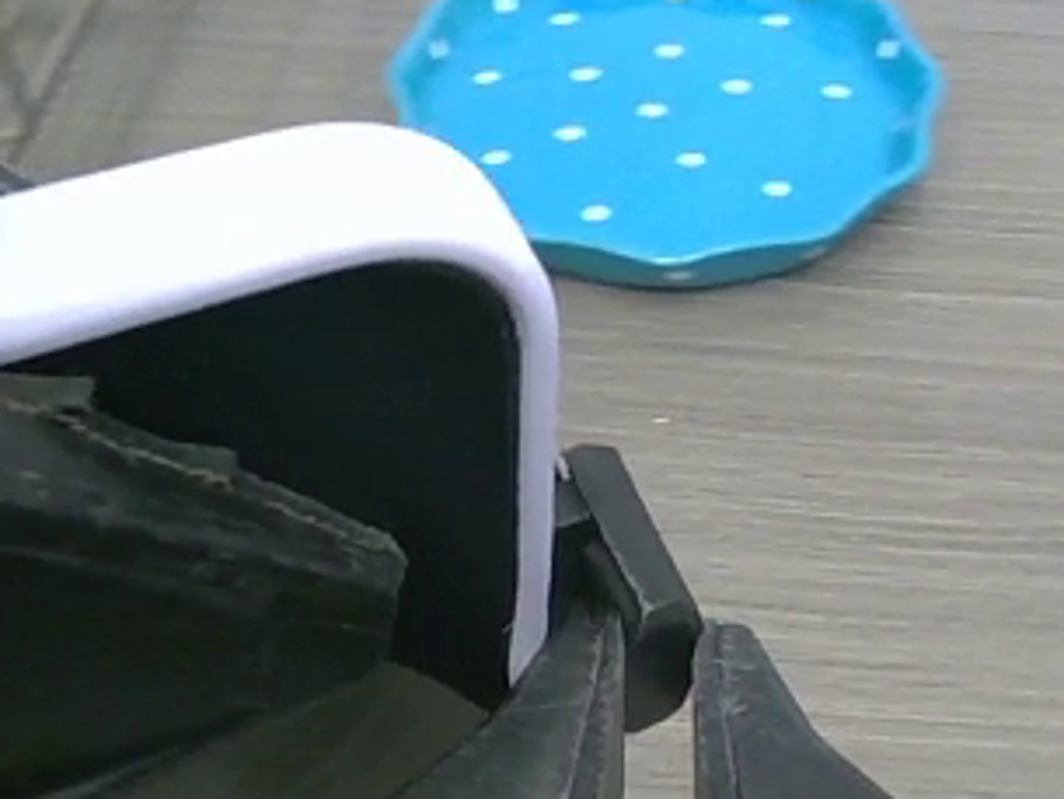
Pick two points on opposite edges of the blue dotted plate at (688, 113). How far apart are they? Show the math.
Physical size ~ 18.9 cm
Edges: (399, 109), (933, 109)
Size in pixels = 933 - 399 = 534 px
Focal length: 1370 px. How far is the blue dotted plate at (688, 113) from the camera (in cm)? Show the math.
Distance = focal length * physical size / size in pixels = 1370 * 18.9 / 534 = 48.5 cm
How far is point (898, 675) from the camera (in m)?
0.37
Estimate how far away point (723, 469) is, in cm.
41.0
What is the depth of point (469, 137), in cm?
48.8
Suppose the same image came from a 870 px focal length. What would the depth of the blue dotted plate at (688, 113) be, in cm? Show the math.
Distance = focal length * physical size / size in pixels = 870 * 18.9 / 534 = 30.8 cm
